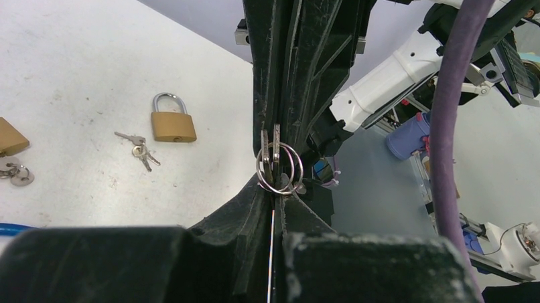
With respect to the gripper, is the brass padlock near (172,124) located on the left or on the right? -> left
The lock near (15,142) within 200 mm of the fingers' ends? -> no
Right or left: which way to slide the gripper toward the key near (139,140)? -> left
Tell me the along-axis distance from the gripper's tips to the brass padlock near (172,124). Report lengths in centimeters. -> 24.4 cm
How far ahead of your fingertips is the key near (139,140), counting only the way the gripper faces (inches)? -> 7.9 in
